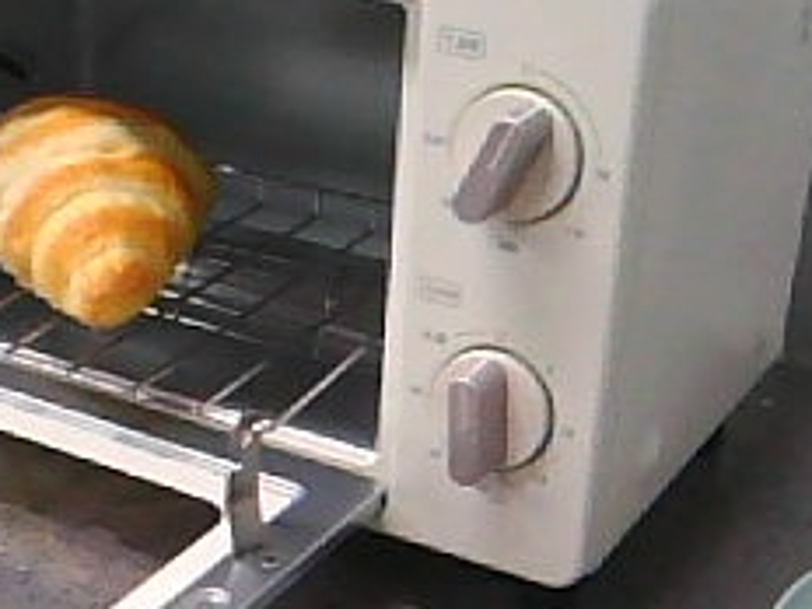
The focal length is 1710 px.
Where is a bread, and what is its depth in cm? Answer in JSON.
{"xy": [82, 190], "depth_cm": 54.0}
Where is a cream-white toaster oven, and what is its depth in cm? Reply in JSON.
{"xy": [495, 85], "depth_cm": 46.0}
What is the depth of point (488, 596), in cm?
54.4
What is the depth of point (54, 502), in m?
0.58
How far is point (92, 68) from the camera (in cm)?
77.3
